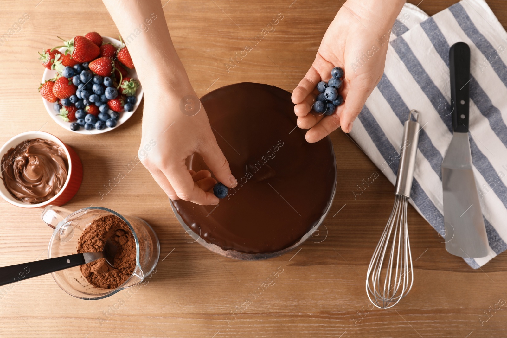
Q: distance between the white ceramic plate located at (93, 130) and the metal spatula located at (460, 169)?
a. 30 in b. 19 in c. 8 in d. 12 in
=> b
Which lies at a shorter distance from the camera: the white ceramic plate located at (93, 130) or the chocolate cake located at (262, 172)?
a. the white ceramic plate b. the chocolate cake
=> b
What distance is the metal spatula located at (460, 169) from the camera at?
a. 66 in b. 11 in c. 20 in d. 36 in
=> c
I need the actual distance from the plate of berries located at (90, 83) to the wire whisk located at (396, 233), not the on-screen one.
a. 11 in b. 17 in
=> b
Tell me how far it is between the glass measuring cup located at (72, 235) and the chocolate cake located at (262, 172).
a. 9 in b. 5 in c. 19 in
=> a
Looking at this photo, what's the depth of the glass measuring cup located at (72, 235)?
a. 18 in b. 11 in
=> a
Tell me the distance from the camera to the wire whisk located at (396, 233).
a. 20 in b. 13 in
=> a
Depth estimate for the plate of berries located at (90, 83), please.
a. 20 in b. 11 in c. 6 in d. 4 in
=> a
